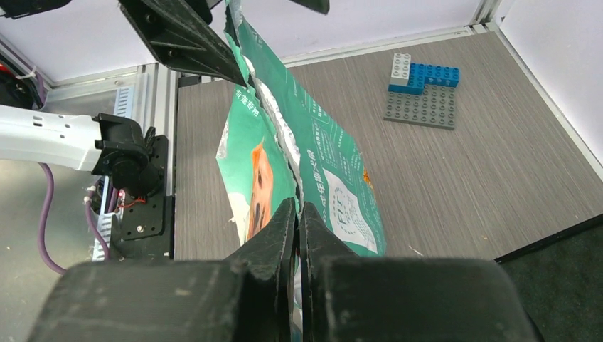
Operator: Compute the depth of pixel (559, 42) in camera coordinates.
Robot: About 21.9 inches
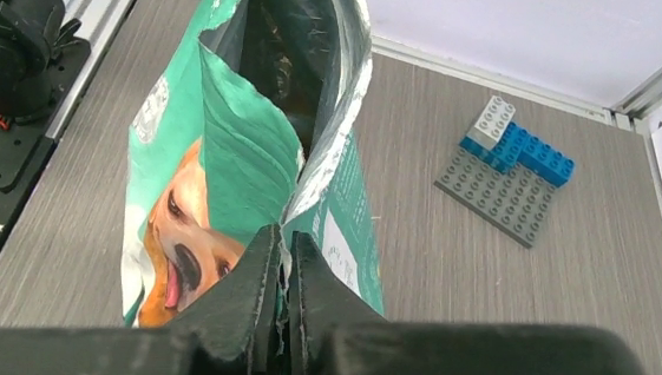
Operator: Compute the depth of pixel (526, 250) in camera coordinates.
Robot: About 23.0 inches
